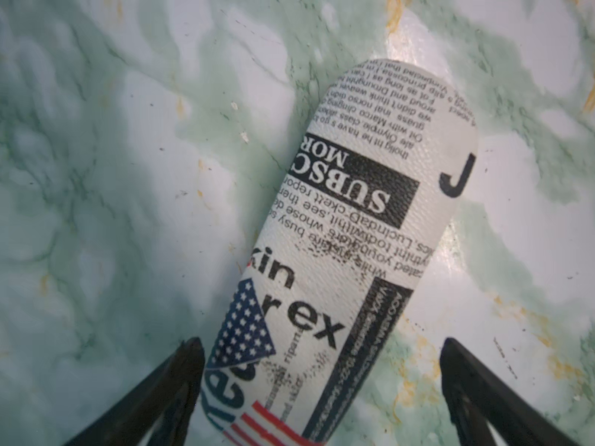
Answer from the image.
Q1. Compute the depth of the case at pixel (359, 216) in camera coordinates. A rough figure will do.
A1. Approx. 3 inches

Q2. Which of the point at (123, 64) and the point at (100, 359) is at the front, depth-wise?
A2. The point at (123, 64)

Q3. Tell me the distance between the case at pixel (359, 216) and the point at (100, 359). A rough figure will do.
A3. Approx. 6 inches

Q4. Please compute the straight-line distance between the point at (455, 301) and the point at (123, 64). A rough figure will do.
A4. Approx. 7 inches

